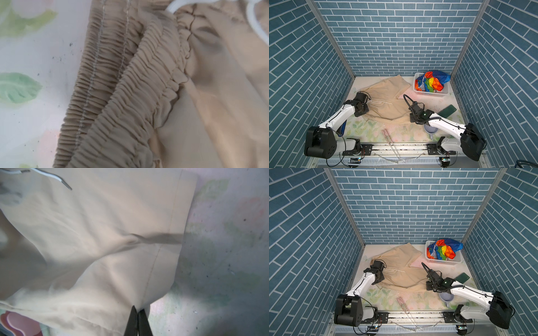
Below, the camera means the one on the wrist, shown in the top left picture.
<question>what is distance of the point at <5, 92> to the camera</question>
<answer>The camera is 153 mm from the point at <5, 92>.</answer>
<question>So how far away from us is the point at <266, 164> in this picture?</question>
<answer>Depth: 150 mm.</answer>
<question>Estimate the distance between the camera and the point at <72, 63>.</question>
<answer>154 mm from the camera.</answer>
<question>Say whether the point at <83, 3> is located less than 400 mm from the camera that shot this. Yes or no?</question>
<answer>yes</answer>
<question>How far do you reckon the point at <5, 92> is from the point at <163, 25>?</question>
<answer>Best guess: 141 mm.</answer>
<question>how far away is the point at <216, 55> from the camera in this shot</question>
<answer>143 mm from the camera.</answer>
